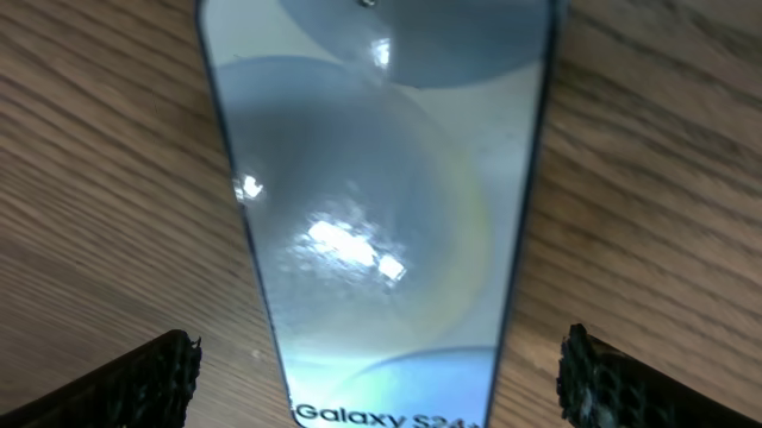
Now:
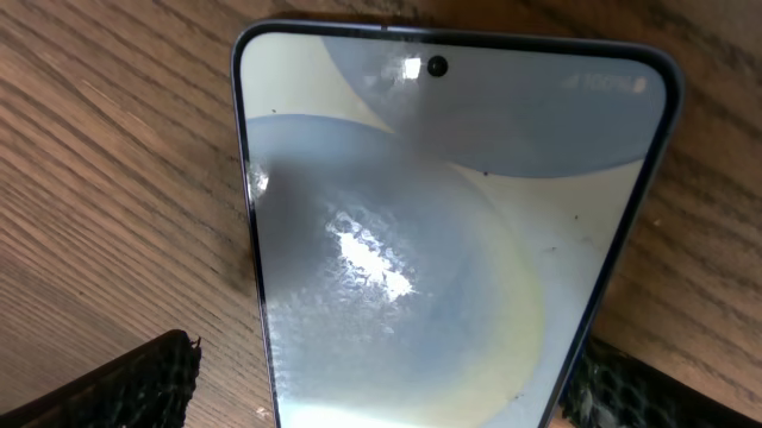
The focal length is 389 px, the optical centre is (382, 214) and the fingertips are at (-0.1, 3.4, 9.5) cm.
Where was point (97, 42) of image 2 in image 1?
[65, 21]
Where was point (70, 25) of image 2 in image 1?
[39, 8]
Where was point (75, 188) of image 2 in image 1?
[61, 161]
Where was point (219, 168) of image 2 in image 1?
[188, 125]
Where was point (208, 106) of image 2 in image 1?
[172, 69]
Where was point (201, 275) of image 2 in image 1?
[187, 229]
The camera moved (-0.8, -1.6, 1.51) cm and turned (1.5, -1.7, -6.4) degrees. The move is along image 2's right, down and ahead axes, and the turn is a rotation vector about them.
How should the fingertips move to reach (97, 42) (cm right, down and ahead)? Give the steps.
Match in image 1: (65, 21)
Lens distortion: small
Corrected for the turn = (65, 21) rotated by (-1.5, 1.7, 6.4) degrees = (110, 6)
Parallax in y = 6 - 42 = -36 px
Pixels from centre = 6 - 214 = -208 px
Depth = (focal length · move down - pixels from centre · move ahead) / parallax = (389 · (-1.6) - (-208) · 1.51) / (-36) = (-622.4 - (-314.08)) / (-36) = -308.32 / (-36) = 8.6 cm
Right of the camera ≈ -6.4 cm
Down from the camera ≈ -3.9 cm
From the fingertips = (right, down, depth) - fingertips = (-6.4, -3.9, 8.6) - (-0.1, 3.4, 9.5) = (-6.3, -7.3, -0.9) cm
Between the fingers? no
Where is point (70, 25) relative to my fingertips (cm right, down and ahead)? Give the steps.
Match in image 1: (39, 8)
Lens distortion: small
Corrected for the turn = (39, 8) rotated by (-1.5, 1.7, 6.4) degrees = (87, -9)
Parallax in y = -9 - 25 = -34 px
Pixels from centre = -9 - 214 = -223 px
Depth = (focal length · move down - pixels from centre · move ahead) / parallax = (389 · (-1.6) - (-223) · 1.51) / (-34) = (-622.4 - (-336.73)) / (-34) = -285.67 / (-34) = 8.4 cm
Right of the camera = (x - centre x) · depth / focal length = (70 - 382) · 8.4 / 389 = -6.7 cm
Down from the camera = (y - centre y) · depth / focal length = (25 - 214) · 8.4 / 389 = -4.1 cm
From the fingertips = (right, down, depth) - fingertips = (-6.7, -4.1, 8.4) - (-0.1, 3.4, 9.5) = (-6.6, -7.5, -1.1) cm
Between the fingers? no
